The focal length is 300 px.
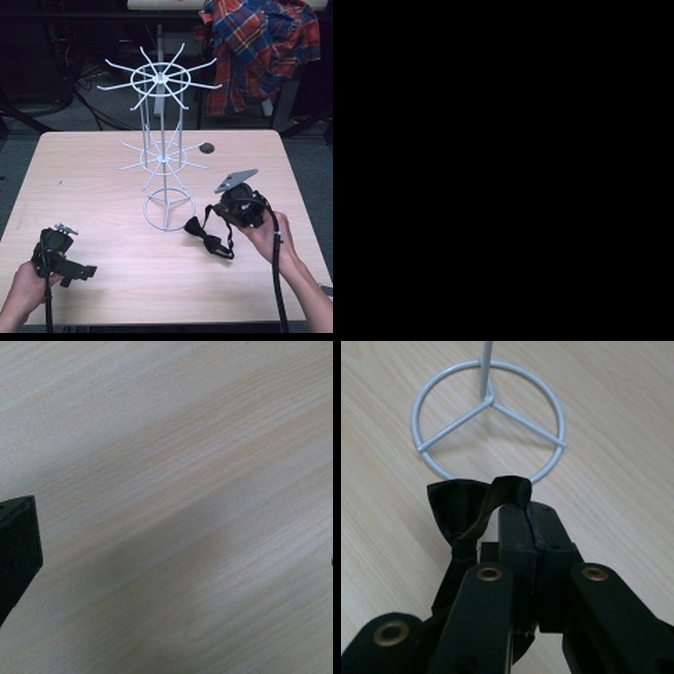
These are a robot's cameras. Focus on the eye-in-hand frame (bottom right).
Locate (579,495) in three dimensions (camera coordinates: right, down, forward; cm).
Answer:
(6.1, -1.0, 26.0)

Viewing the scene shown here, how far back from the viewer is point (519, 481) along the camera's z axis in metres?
0.137

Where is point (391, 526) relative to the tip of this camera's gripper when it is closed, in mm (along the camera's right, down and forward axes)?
(-94, 6, 115)

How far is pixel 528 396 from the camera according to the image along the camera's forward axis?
293mm

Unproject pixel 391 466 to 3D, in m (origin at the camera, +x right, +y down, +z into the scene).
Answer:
(-0.095, -0.034, 0.244)

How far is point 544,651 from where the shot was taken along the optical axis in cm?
21.3

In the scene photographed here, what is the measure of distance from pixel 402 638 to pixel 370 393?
267 mm

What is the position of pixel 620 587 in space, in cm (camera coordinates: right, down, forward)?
(2.6, 1.8, 6.9)

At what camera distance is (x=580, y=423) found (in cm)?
29.0

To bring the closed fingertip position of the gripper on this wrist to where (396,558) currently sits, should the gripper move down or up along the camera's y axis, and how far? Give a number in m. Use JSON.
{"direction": "down", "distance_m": 0.029}

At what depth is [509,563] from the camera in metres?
0.082

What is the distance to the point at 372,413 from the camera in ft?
0.849

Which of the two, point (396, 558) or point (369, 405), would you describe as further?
point (369, 405)

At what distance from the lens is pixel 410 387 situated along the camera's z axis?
27.5cm

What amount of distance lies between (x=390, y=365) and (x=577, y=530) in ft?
0.754

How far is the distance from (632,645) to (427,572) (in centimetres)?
18.7

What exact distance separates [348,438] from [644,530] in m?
0.261

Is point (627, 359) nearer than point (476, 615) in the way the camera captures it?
No

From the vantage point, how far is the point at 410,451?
0.826ft

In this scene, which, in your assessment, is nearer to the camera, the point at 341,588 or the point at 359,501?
the point at 341,588

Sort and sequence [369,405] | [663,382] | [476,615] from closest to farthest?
[476,615], [369,405], [663,382]

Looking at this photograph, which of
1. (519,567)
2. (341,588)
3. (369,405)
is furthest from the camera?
(369,405)

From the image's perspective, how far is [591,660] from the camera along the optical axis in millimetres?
64

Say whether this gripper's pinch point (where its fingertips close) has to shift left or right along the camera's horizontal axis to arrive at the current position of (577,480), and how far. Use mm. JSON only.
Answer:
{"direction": "right", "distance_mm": 56}

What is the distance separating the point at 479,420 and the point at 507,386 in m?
0.051

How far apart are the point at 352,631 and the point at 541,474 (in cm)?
18.3

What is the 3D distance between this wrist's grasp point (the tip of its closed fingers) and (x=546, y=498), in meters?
0.146
